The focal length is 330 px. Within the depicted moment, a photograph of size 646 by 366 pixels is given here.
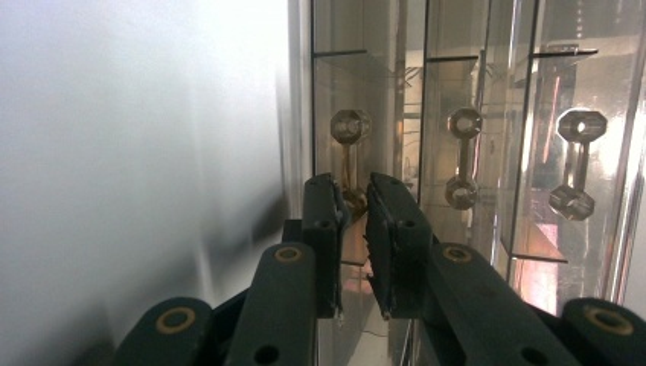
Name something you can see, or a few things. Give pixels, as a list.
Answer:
- drawer handle (346, 162)

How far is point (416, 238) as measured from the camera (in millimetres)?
75

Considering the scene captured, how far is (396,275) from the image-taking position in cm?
7.7
